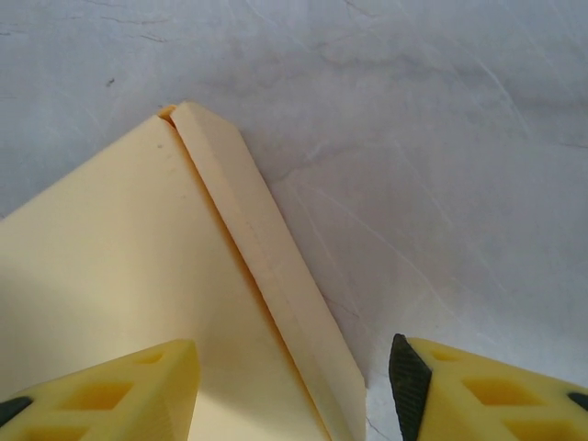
Query: Which has the lower depth value, the spot at x=53, y=73 or the spot at x=350, y=424?
A: the spot at x=350, y=424 B: the spot at x=53, y=73
Result: A: the spot at x=350, y=424
Query: Please compare the spot at x=426, y=72 and the spot at x=324, y=414 and say which is nearer to the camera.
A: the spot at x=324, y=414 B: the spot at x=426, y=72
Result: A: the spot at x=324, y=414
Query: please estimate depth for the spot at x=104, y=182
A: 9.8 centimetres B: 4.6 centimetres C: 1.0 centimetres D: 2.1 centimetres
Result: A: 9.8 centimetres
Query: Estimate how far from the lens the spot at x=363, y=412 is.
A: 11.1 centimetres B: 45.5 centimetres C: 5.5 centimetres D: 22.5 centimetres
Result: A: 11.1 centimetres
Query: What's the 3D distance the spot at x=350, y=424 to the spot at x=426, y=72?
A: 15.0 centimetres B: 10.6 centimetres
Result: B: 10.6 centimetres
